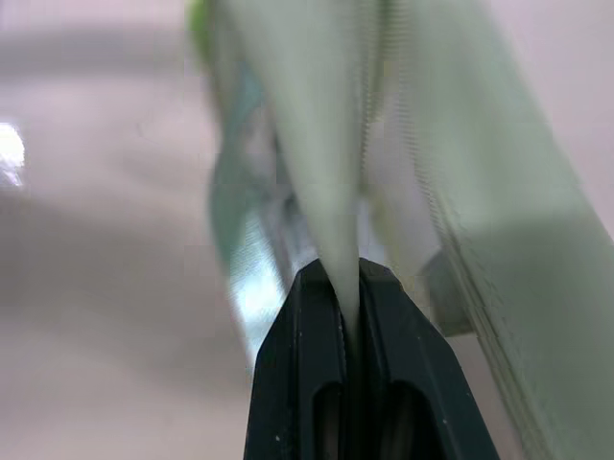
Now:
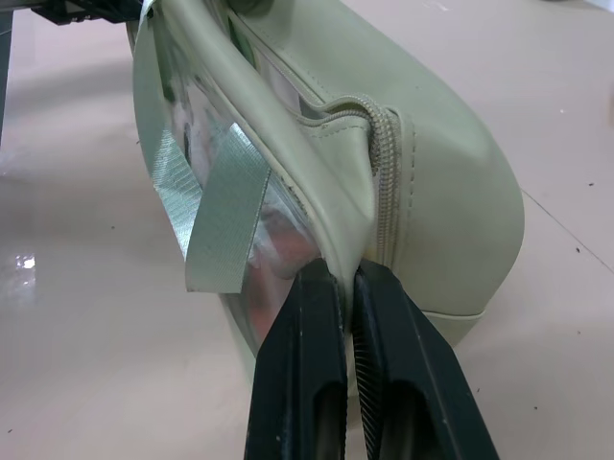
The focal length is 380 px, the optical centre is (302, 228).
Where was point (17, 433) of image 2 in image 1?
out of view
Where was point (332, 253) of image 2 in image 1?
moved
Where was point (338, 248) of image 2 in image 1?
moved
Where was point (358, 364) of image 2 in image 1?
on the gripper
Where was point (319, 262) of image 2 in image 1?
on the gripper
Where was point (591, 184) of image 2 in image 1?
out of view
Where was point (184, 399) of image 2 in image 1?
out of view
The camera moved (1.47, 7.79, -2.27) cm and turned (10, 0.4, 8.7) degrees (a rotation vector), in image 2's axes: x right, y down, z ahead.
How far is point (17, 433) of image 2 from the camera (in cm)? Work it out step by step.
Match in image 1: out of view, so can't triangulate
Depth ≈ 18.9 cm
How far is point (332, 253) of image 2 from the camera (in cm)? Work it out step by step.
Match in image 1: it moved, so can't triangulate
Depth ≈ 8.1 cm
